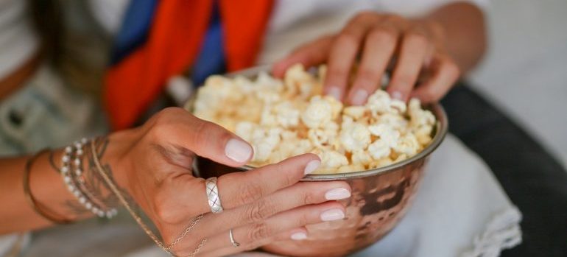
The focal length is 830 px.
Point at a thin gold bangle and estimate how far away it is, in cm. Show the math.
Location: (31, 196)
Edge pixels: (26, 161), (53, 222)
Apparent size = √((53 - 26)² + (222 - 161)²) = 67 px
Physical size ≈ 4.9 cm
Depth = focal length × physical size / apparent size = 830 × 4.9 / 67 = 60.7 cm
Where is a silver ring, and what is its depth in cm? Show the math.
Location: (213, 195)
Edge pixels: (209, 177), (216, 213)
Apparent size = √((216 - 209)² + (213 - 177)²) = 37 px
Physical size ≈ 2.1 cm
Depth = focal length × physical size / apparent size = 830 × 2.1 / 37 = 47.1 cm
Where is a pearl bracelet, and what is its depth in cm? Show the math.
Location: (79, 181)
Edge pixels: (65, 147), (101, 217)
Apparent size = √((101 - 65)² + (217 - 147)²) = 79 px
Physical size ≈ 5.5 cm
Depth = focal length × physical size / apparent size = 830 × 5.5 / 79 = 57.8 cm
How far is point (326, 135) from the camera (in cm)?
52.6
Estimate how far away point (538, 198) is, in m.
0.65
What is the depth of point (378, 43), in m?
0.59
